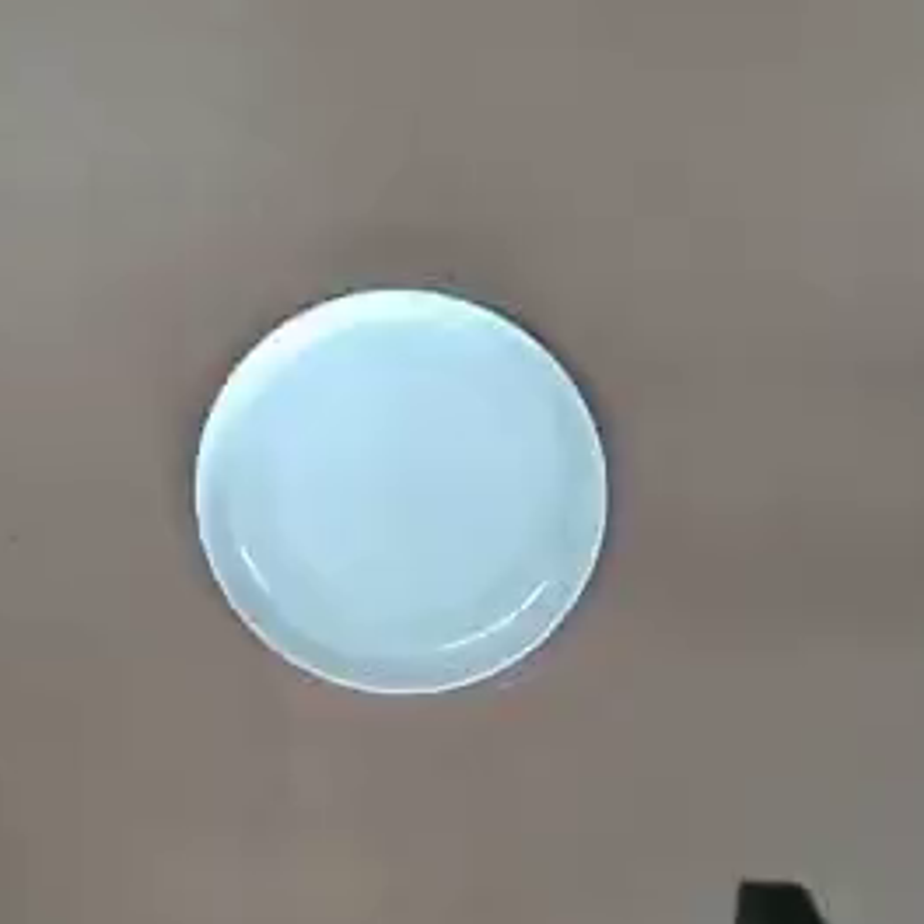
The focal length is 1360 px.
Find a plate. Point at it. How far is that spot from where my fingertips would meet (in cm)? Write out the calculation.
Where the fingertips would meet: at (343, 901), depth ≈ 15.6 cm
Plate: at (397, 477), depth ≈ 62.1 cm
Forward = object depth − fingertip depth = 62.1 − 15.6 = 46.5 cm
Right of the fingertips ≈ 0.0 cm
Down from the fingertips ≈ -4.3 cm
Total distance = √(forward² + right² + down²) = √(46.5² + 0.0² + (-4.3)²) = 46.7 cm
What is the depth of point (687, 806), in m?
0.653
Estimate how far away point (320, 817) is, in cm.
66.5
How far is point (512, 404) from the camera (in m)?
0.611
